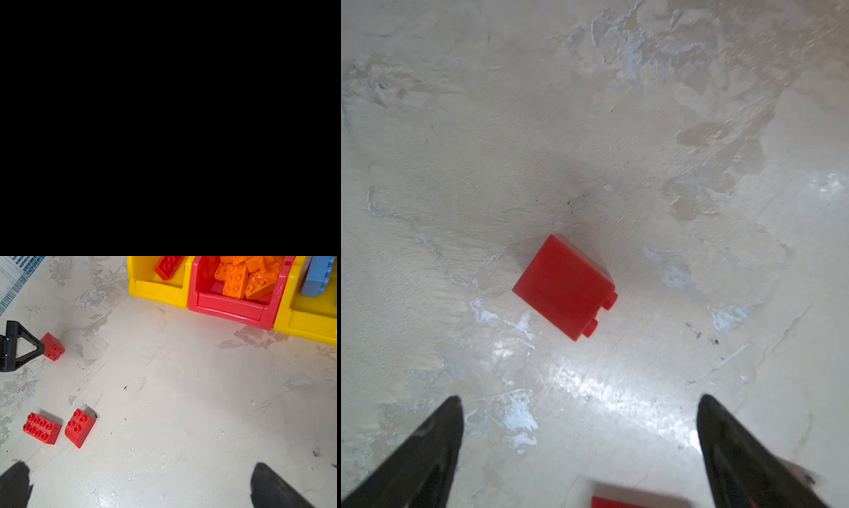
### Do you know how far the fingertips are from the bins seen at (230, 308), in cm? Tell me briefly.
The distance separating the bins seen at (230, 308) from the fingertips is 27.7 centimeters.

